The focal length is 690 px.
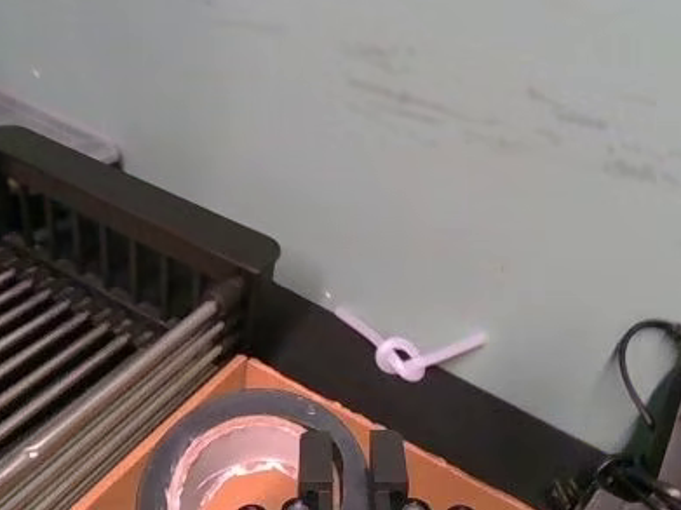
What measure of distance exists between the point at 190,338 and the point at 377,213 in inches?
5.53

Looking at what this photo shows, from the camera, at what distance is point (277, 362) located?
416 mm

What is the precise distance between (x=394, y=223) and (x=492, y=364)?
10.2 centimetres

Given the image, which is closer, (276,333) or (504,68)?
(504,68)

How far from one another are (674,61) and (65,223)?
0.35 m

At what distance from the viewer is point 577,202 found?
0.34 metres

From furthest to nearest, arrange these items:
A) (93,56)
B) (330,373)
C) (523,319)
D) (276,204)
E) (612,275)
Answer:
1. (93,56)
2. (276,204)
3. (330,373)
4. (523,319)
5. (612,275)

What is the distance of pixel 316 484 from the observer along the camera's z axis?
0.522 ft

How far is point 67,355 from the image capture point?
14.66 inches

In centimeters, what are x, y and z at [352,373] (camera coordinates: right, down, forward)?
(0.7, 7.1, 41.7)

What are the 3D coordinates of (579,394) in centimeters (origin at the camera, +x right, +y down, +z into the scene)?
(13.3, 7.8, 38.7)

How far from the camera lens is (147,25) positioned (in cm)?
44.9

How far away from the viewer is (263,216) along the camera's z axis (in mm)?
463

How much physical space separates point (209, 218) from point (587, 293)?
0.668 feet

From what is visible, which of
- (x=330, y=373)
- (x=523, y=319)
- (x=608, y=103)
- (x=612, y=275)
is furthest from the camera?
(x=330, y=373)

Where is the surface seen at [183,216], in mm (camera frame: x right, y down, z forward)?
(-85, -21, 371)

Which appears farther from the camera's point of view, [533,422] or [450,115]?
[533,422]

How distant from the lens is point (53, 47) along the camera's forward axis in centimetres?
51.2

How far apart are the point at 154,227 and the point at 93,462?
12.9 centimetres

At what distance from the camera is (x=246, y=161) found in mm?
451

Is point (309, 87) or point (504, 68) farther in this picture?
point (309, 87)

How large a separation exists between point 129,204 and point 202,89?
0.361ft

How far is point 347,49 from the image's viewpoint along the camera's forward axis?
374 mm
